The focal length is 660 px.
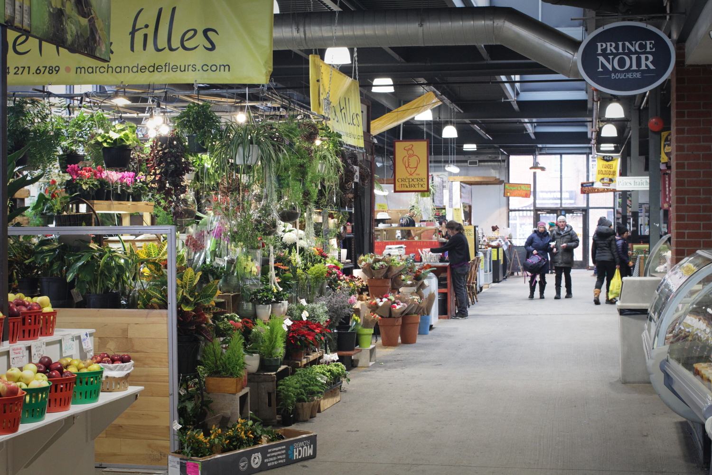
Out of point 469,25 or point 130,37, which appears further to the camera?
point 469,25

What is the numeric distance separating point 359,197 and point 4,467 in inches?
229

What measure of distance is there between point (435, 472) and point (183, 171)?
2.87 m

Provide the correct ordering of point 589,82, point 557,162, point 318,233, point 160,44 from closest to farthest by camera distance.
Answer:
point 160,44
point 589,82
point 318,233
point 557,162

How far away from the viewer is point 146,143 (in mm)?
6215

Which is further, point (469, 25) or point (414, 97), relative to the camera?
point (414, 97)

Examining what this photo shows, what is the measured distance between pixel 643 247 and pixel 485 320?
3500 millimetres

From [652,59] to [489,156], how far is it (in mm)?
20070

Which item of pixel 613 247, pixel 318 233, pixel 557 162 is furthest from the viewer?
pixel 557 162

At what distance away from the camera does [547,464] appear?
4051mm

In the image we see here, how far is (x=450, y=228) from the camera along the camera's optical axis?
10.7 metres

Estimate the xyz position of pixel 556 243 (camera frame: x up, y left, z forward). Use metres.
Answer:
(-0.13, -4.03, 13.33)

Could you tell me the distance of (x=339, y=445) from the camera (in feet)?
14.8

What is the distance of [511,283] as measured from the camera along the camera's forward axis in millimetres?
18656

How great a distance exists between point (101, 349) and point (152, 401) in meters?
0.45

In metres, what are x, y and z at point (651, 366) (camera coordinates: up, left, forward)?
(-0.76, -1.74, 3.89)

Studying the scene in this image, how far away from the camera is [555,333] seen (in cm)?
920

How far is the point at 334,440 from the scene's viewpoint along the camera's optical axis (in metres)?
4.61

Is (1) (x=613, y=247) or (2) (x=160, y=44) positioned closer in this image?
(2) (x=160, y=44)

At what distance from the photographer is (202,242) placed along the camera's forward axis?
16.5 feet

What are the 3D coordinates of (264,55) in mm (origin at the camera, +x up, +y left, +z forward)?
(1140, 572, 4145)

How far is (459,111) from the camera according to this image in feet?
51.8

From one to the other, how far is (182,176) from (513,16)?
4.54 m
